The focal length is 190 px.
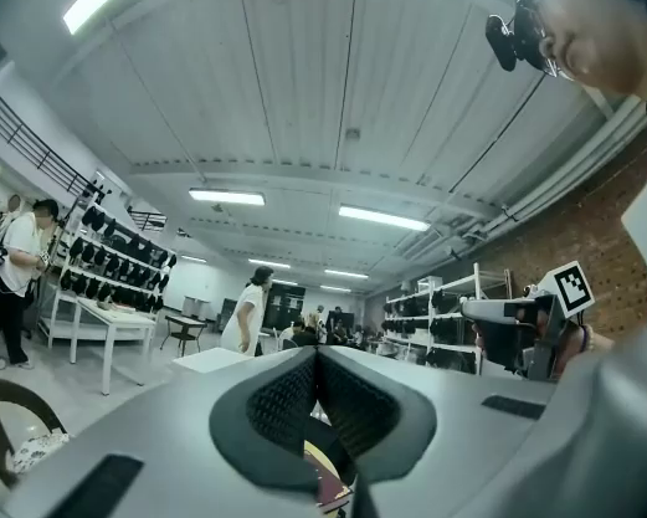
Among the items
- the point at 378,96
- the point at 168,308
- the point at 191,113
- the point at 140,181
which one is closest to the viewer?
the point at 378,96

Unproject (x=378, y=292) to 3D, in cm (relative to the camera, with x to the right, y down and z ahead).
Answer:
(169.1, 103.3, 567.8)

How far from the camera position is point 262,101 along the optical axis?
4.522ft

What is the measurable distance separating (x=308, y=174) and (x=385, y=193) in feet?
3.137

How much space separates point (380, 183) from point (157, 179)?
3720mm

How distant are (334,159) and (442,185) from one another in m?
1.413

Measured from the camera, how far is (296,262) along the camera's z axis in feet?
17.177

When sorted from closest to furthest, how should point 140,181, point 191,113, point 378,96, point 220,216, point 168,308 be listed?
point 378,96 → point 191,113 → point 140,181 → point 220,216 → point 168,308

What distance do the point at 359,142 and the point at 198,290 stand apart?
5.613 metres

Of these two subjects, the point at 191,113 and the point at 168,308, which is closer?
the point at 191,113

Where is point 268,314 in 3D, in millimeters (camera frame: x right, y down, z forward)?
(-1617, 1678, 5332)

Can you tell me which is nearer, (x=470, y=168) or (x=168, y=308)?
(x=470, y=168)

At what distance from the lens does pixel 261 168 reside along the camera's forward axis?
84.34 inches

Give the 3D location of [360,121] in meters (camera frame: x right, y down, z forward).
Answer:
(0.367, -1.295, 1.528)

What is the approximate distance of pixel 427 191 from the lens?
217.6cm

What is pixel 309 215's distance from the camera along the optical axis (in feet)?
10.874

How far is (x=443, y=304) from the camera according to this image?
2.881 metres

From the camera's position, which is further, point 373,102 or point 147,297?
point 147,297

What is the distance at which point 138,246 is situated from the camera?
7.413 ft

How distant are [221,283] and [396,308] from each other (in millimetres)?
4776

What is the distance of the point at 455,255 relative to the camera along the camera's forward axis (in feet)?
8.773

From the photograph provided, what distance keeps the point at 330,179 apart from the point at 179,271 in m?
5.448

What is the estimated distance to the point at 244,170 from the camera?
2.128 m
